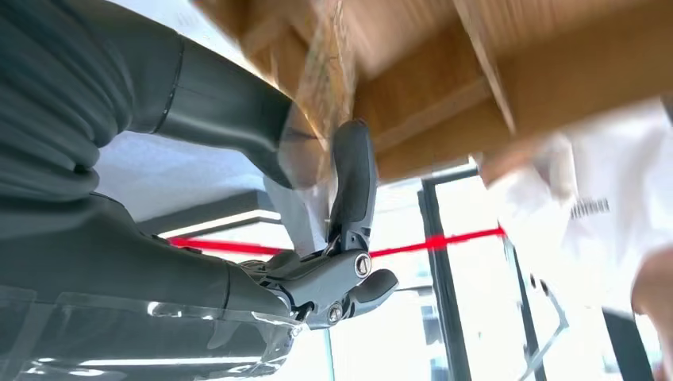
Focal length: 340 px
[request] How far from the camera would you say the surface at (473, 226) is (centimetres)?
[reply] Around 336.4 cm
